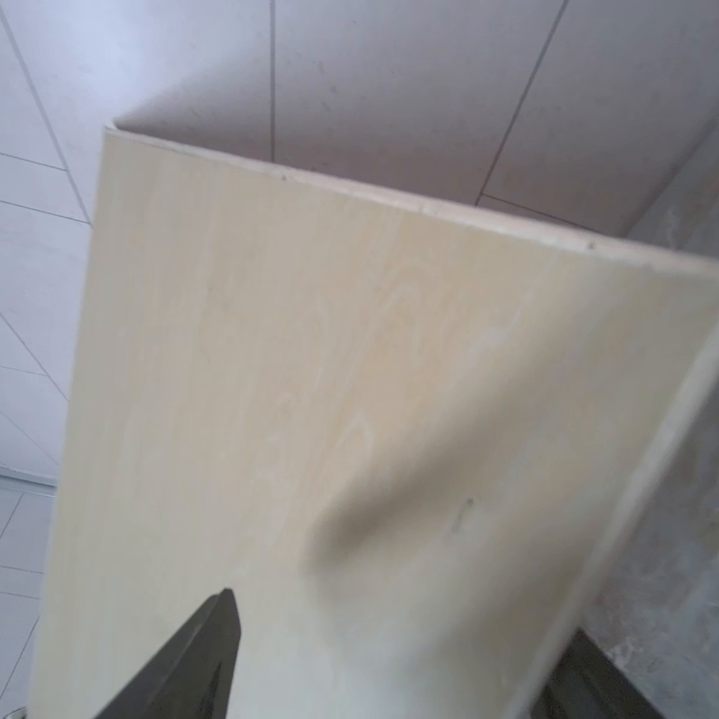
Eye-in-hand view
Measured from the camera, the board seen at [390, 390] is 96 millimetres away.
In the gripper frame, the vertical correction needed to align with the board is 42 millimetres up.
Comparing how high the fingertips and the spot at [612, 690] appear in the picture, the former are higher.
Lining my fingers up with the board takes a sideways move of 2 millimetres right.
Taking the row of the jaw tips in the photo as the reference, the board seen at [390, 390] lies above it.
